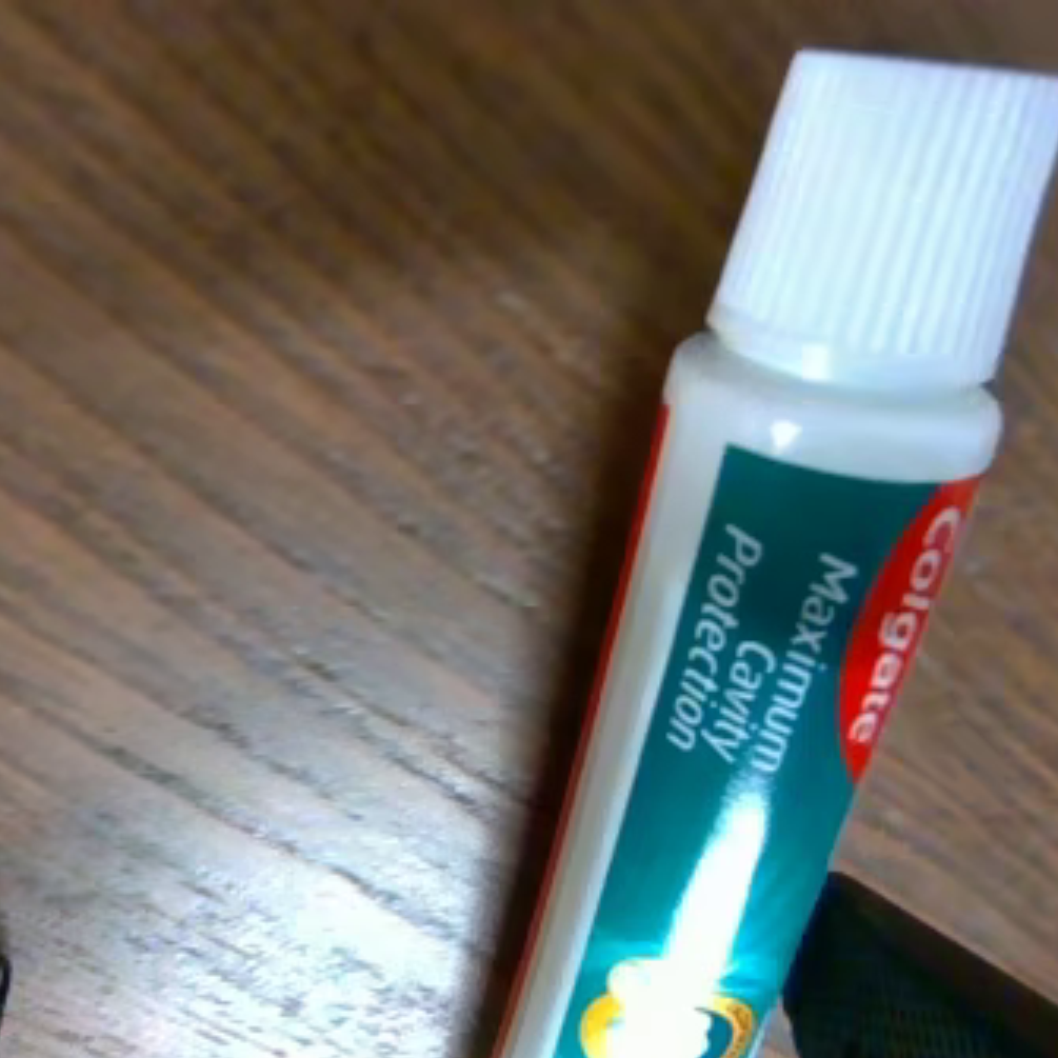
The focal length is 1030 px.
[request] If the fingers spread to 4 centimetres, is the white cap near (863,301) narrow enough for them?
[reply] Yes.
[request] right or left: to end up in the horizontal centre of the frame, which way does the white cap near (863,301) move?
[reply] left
